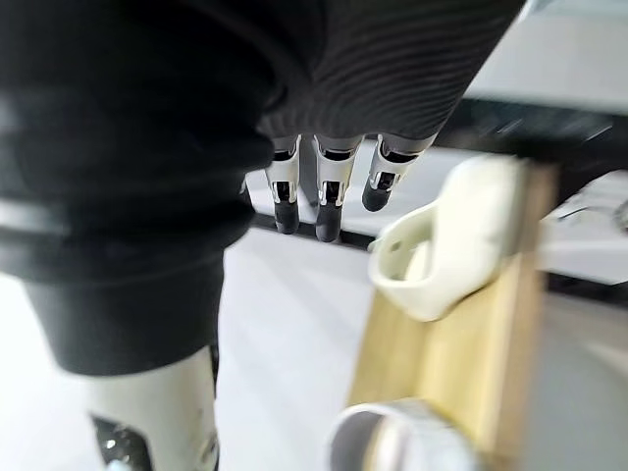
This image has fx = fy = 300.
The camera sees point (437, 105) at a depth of 71 mm.
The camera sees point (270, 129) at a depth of 68 mm.
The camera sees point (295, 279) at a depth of 499 mm.
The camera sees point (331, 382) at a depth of 445 mm.
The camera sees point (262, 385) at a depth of 471 mm.
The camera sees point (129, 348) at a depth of 54 mm.
